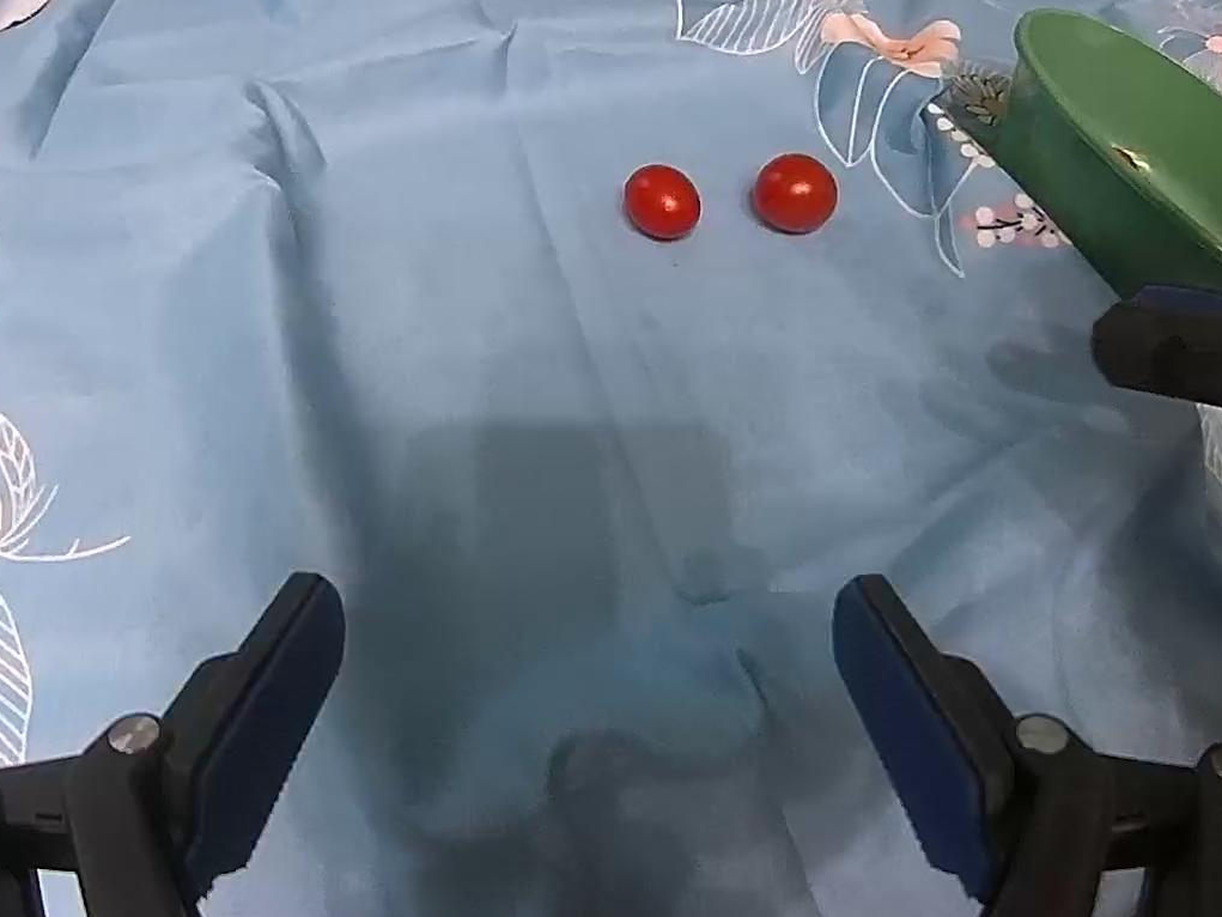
<question>Which direction, right or left, gets the red tomato at x=797, y=193 over to the green bowl at x=1096, y=150?</question>
<answer>Right.</answer>
<question>which way does the green bowl at x=1096, y=150 need to move to get to the cloth at x=251, y=263? left or right?</question>
<answer>Left.</answer>
<question>is a 0.8 inches opening between the fingers too small for the red tomato at x=797, y=193?</question>
<answer>Yes.</answer>
